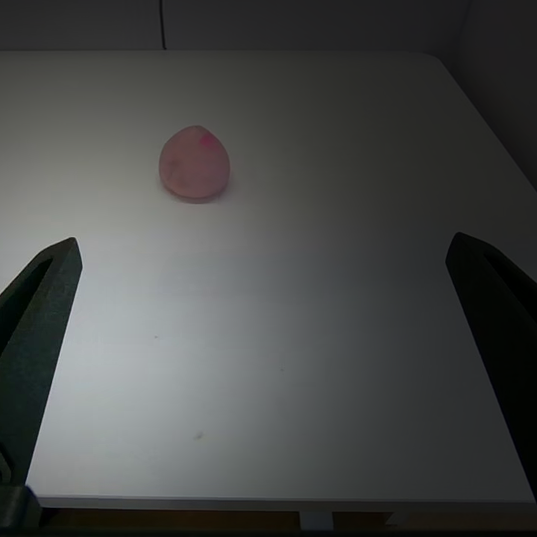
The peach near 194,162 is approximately 0.060 m in width.
